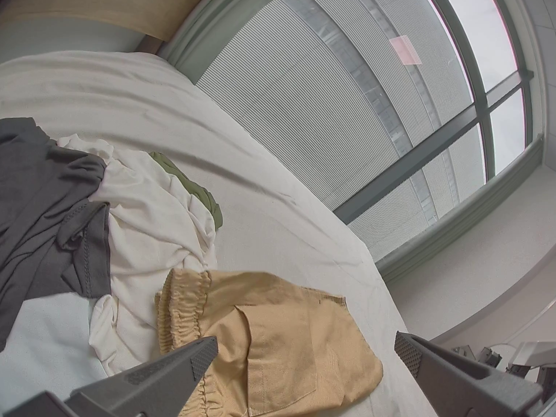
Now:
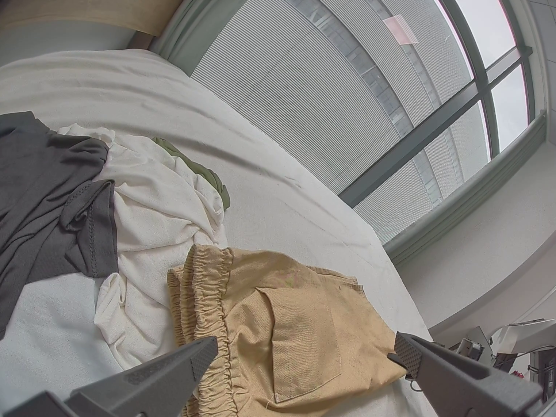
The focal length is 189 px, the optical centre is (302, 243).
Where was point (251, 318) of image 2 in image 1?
[228, 338]
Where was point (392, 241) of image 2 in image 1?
[384, 258]
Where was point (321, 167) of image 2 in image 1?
[319, 182]
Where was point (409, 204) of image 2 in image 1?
[404, 222]
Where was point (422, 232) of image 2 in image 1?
[416, 250]
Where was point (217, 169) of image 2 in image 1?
[213, 186]
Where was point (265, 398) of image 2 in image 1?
[239, 412]
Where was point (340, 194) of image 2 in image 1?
[335, 209]
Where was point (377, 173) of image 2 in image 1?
[373, 190]
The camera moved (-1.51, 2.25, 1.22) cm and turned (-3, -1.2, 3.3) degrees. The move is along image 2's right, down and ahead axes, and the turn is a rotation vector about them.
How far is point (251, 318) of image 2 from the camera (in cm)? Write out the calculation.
In image 1: (228, 338)
Lens distortion: too large to triangulate
Estimated depth: about 15.7 cm
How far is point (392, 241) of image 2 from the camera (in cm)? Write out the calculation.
In image 1: (384, 258)
Lens distortion: small
With the camera's turn undone = (384, 258) rotated by (3, 1.2, -3.3) degrees = (389, 243)
Disparity in x = 389 - 392 = -3 px, too small to triangulate
Estimated depth: about 176.9 cm
